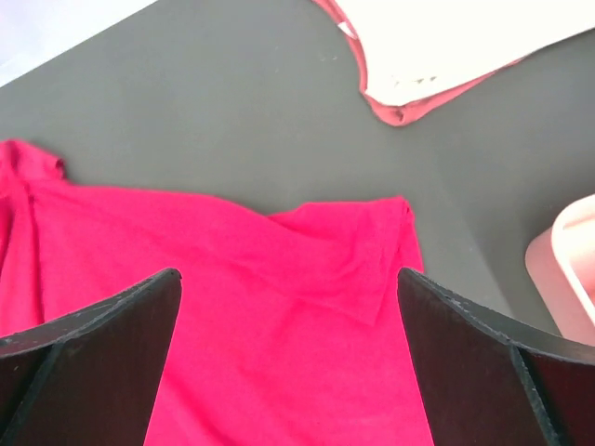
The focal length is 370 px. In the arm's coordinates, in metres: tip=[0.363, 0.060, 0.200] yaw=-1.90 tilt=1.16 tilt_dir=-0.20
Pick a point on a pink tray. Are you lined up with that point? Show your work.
Pink tray: pixel (561, 255)
Going straight down, the gripper lands at: (345, 303)
Gap right in the picture ≈ 0.141 m
Gap up in the picture ≈ 0.021 m
Picture right, in the arm's axes = (cos(yaw), sin(yaw)) = (cos(-1.90), sin(-1.90)) = (-0.323, -0.946)
Picture up, in the arm's axes = (-sin(yaw), cos(yaw)) = (0.946, -0.323)
Move = gap right * picture right + gap up * picture up = 0.141 * (-0.323, -0.946) + 0.021 * (0.946, -0.323) = (-0.026, -0.140) m
Target = tip + move = (0.363, 0.060) + (-0.026, -0.140) = (0.337, -0.080) m
Length of the move = sqrt((-0.026)^2 + (-0.140)^2) = 0.142 m
Lined up (within 0.02 m)? 0.142 >= 0.02, so no
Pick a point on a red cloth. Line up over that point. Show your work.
Red cloth: pixel (290, 352)
Going straight down, the gripper lands at: (345, 303)
Gap right in the picture ≈ -0.050 m
Gap up in the picture ≈ -0.042 m
Picture right, in the arm's axes = (cos(yaw), sin(yaw)) = (cos(-1.90), sin(-1.90)) = (-0.323, -0.946)
Picture up, in the arm's axes = (-sin(yaw), cos(yaw)) = (0.946, -0.323)
Move = gap right * picture right + gap up * picture up = -0.050 * (-0.323, -0.946) + (-0.042) * (0.946, -0.323) = (-0.024, 0.061) m
Target = tip + move = (0.363, 0.060) + (-0.024, 0.061) = (0.339, 0.121) m
Length of the move = sqrt((-0.024)^2 + 0.061^2) = 0.066 m
Lined up before the move (within 0.02 m)? 0.066 >= 0.02, so no
